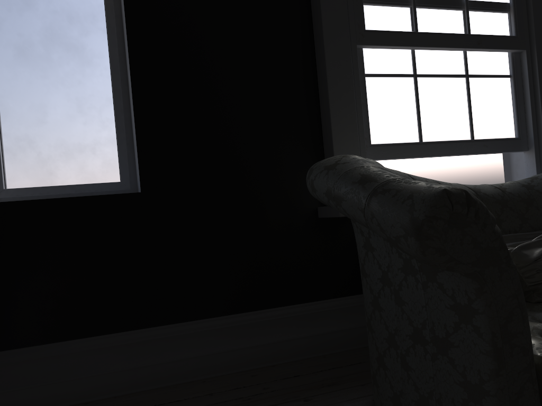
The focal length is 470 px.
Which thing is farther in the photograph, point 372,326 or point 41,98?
point 41,98

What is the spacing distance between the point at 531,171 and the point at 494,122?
0.45 meters

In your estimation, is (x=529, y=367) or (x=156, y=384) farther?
(x=156, y=384)

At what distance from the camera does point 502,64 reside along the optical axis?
3389mm

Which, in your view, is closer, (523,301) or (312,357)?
(523,301)

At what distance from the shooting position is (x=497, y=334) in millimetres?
1302

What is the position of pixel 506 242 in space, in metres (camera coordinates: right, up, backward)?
(1.18, -0.15, -2.35)

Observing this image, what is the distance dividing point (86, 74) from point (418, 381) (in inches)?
98.1

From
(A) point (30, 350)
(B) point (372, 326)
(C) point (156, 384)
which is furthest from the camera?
(C) point (156, 384)

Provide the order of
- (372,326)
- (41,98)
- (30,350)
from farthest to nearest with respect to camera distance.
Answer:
(41,98)
(30,350)
(372,326)

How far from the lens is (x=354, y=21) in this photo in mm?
2933

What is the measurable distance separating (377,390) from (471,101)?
7.31ft

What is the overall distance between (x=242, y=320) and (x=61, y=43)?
197 centimetres

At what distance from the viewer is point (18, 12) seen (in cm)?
275

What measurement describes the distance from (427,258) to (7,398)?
2.21m

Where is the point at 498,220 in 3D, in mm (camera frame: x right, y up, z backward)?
(1207, -42, -2493)

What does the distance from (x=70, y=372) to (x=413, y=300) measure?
1.83 m

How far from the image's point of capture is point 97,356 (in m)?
2.50

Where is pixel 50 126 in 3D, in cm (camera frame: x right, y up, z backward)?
(-131, 51, -278)

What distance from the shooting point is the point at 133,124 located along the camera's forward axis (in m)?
2.76

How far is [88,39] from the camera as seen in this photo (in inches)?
113

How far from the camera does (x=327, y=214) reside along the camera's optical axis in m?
2.82

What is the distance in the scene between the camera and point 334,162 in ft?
6.08
